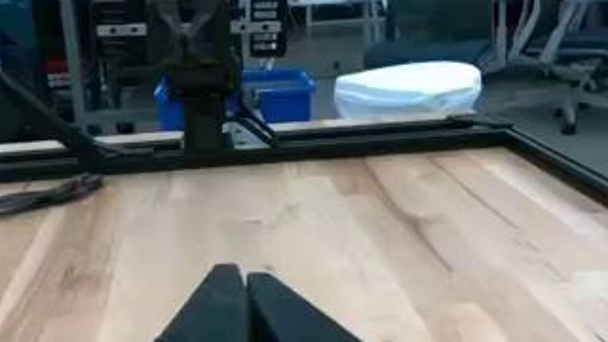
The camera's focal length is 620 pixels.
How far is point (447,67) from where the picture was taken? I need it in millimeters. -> It's roughly 2107 millimeters from the lens.
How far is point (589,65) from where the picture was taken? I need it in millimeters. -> It's roughly 3679 millimeters from the lens.
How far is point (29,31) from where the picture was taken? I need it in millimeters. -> It's roughly 2335 millimeters from the lens.
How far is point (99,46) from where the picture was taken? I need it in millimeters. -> It's roughly 2782 millimeters from the lens.
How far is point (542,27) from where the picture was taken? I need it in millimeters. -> It's roughly 3660 millimeters from the lens.
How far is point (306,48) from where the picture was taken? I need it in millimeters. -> It's roughly 5410 millimeters from the lens.
